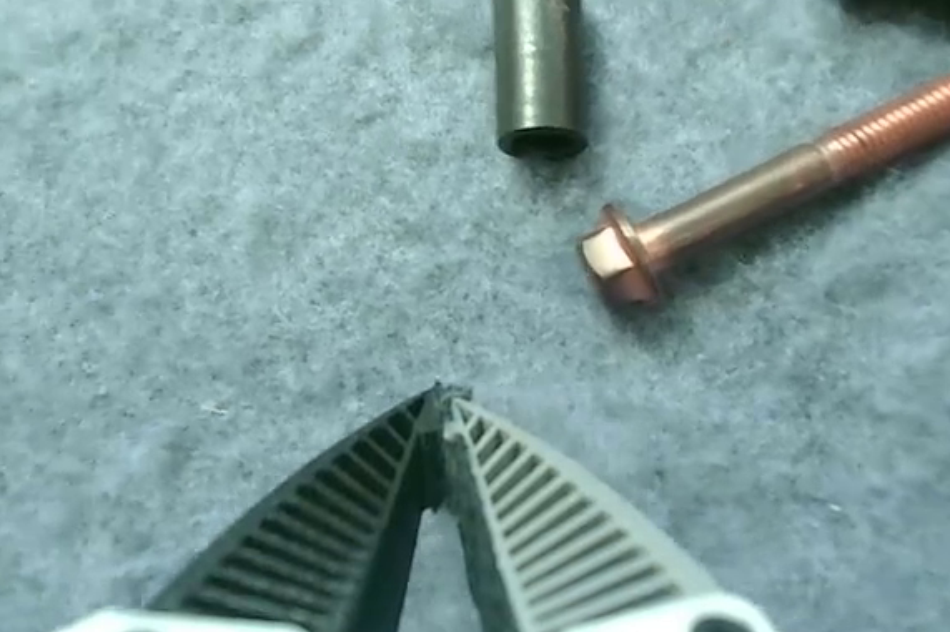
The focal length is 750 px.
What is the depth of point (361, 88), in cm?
16.2
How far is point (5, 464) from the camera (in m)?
0.167
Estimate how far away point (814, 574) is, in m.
0.129
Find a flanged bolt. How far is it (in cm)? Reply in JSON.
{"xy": [779, 190], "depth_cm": 13.2}
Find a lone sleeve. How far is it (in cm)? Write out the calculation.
Location: (538, 57)
Edges: (495, 60), (583, 58)
Size in the image = √((583 - 495)² + (60 - 58)²) = 88 px
Physical size ≈ 1.7 cm
Depth = focal length · physical size / size in the image = 750 · 1.7 / 88 = 14.5 cm
